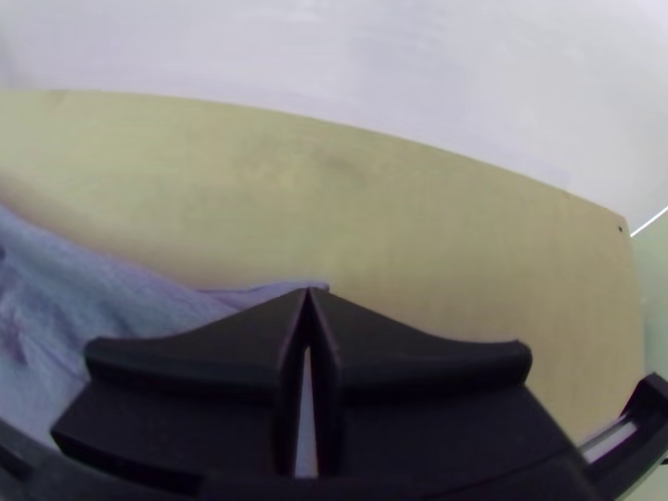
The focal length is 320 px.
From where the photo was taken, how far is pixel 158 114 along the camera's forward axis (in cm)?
20.4

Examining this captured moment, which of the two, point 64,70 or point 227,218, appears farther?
point 64,70

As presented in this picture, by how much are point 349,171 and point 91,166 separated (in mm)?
191

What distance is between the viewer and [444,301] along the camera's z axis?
17.8 centimetres

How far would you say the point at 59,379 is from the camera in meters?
0.121

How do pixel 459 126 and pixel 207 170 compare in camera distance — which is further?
pixel 459 126

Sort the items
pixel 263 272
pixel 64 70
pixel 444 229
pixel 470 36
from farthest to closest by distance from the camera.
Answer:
pixel 64 70 → pixel 470 36 → pixel 444 229 → pixel 263 272

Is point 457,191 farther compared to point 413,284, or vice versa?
point 457,191

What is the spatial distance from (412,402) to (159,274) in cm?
16.2

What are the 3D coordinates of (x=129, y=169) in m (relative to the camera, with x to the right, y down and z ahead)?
(-0.142, -0.053, 0.183)

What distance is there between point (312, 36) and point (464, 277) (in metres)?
0.263

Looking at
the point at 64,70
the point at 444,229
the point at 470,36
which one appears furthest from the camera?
the point at 64,70

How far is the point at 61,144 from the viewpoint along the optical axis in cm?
18.2

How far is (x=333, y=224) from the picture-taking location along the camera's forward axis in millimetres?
188

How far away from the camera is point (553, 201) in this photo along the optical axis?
0.223 meters

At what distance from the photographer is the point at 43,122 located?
18.8 cm

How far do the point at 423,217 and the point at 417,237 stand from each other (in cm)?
1.5

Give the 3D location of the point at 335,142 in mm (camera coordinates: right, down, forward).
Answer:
(2, -75, 212)

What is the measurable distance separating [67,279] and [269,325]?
6.05 inches

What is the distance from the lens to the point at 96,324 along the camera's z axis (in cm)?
13.7

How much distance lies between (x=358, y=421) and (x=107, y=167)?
232 mm

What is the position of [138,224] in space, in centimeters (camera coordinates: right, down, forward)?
(-12.0, -1.3, 17.0)

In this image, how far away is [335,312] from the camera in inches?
2.93
